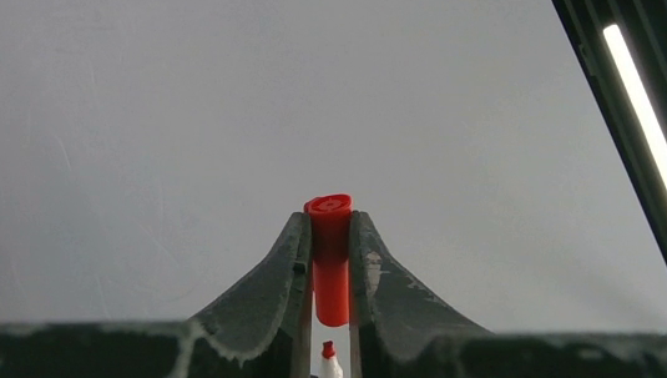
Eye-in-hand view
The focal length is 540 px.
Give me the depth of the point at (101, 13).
762 millimetres
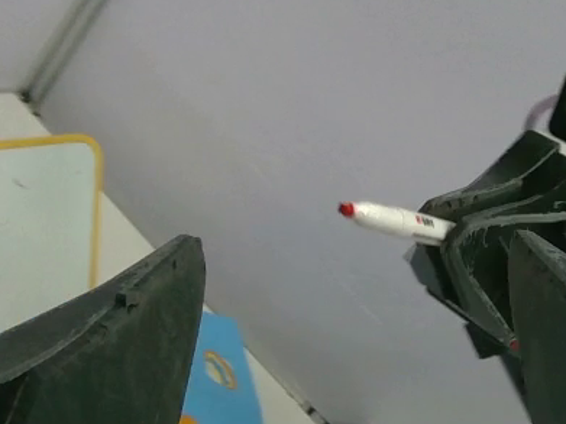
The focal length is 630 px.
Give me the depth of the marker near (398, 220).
212 millimetres
